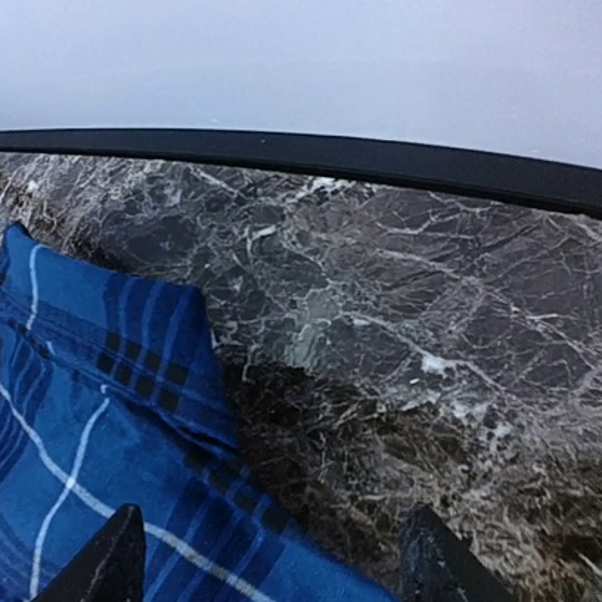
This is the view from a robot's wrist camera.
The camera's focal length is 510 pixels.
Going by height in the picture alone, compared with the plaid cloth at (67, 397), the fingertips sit lower.
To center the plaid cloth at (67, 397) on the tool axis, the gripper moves 8.2 centimeters to the left and 3.8 centimeters down.
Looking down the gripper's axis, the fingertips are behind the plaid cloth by 8.4 centimeters.
